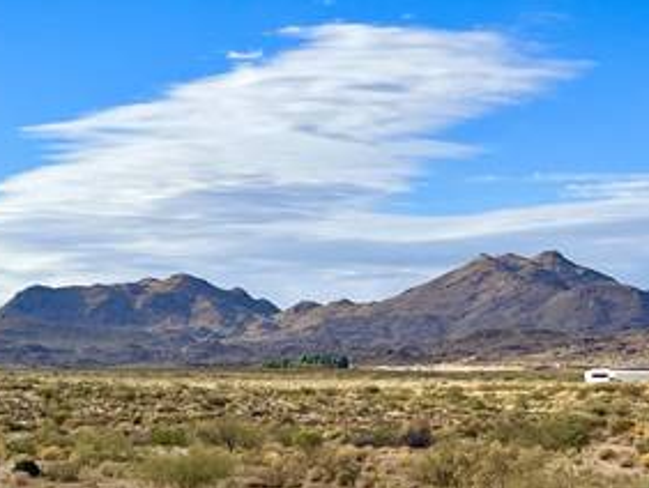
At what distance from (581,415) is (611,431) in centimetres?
570

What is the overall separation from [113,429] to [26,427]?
15.6 feet

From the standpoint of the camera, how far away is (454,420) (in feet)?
241

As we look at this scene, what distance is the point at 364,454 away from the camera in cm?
5680

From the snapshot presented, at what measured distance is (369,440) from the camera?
62.0m

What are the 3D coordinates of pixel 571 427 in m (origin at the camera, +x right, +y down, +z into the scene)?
(10.55, 7.83, 62.52)

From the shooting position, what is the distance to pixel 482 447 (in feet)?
165

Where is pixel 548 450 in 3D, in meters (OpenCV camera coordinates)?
(8.56, 7.88, 55.87)

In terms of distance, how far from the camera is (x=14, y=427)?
6564cm

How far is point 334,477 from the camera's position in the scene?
4818 centimetres

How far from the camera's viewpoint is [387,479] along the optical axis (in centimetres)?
4863

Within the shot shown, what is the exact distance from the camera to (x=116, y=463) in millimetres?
50744

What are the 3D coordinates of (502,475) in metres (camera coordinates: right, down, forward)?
(1.97, 2.55, 16.09)

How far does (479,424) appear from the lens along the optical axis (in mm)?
68120
